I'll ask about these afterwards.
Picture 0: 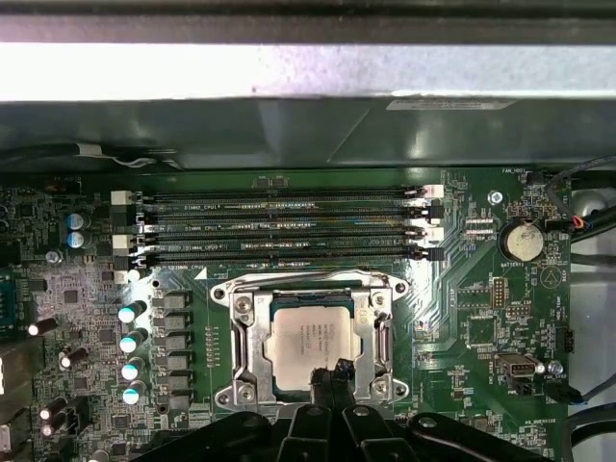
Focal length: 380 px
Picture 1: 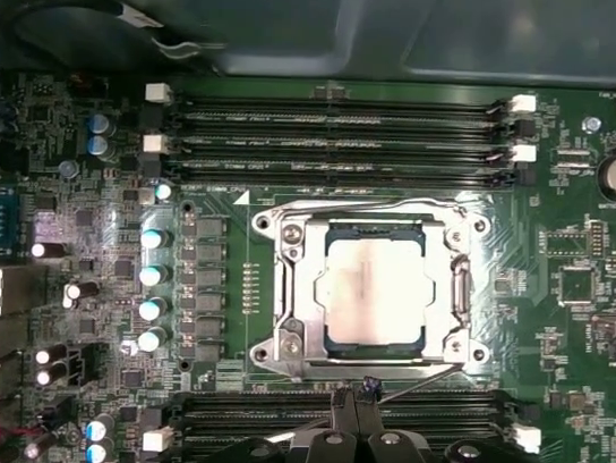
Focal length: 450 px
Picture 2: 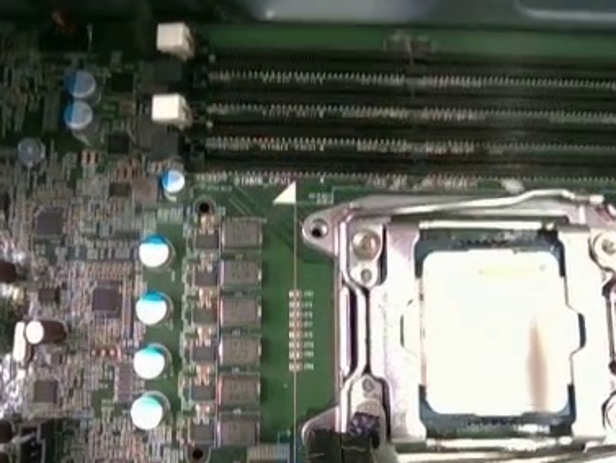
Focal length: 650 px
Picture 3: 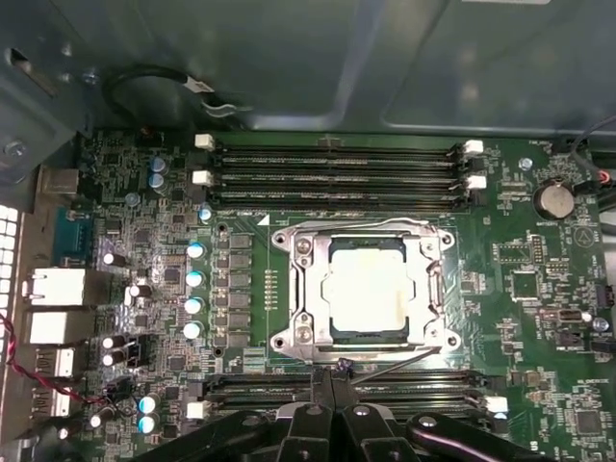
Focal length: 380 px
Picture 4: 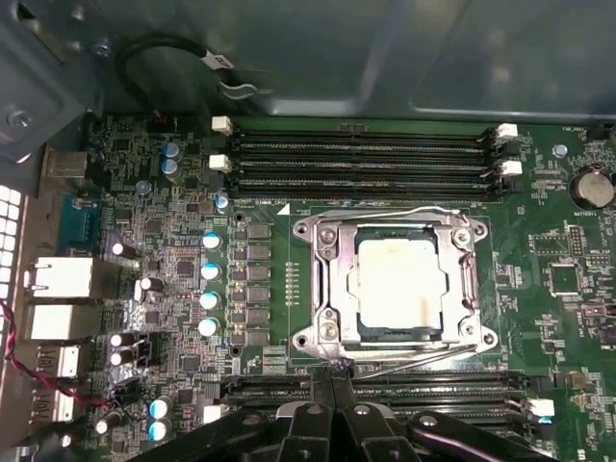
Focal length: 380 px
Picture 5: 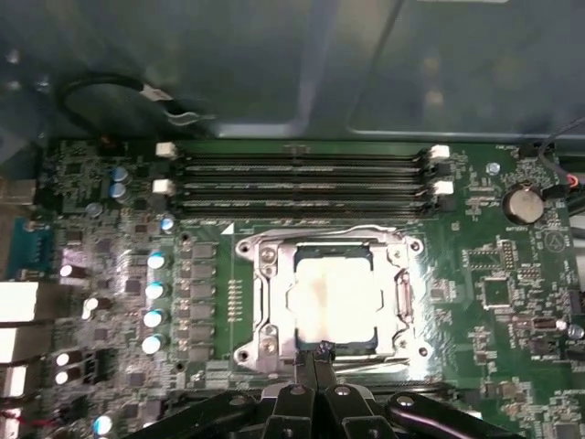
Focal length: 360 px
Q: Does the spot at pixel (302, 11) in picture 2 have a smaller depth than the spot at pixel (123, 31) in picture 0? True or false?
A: False
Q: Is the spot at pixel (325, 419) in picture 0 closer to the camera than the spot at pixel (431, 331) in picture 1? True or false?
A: True
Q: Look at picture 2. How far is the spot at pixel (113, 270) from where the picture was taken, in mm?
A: About 180mm
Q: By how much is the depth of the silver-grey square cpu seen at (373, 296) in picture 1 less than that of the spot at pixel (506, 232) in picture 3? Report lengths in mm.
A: 36mm
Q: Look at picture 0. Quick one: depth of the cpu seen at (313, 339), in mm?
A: About 194mm
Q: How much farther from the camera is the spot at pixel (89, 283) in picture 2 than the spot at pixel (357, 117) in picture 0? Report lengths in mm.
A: 75mm
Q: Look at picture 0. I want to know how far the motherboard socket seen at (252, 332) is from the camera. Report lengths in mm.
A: About 194mm
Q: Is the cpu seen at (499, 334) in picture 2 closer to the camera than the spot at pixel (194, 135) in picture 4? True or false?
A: True
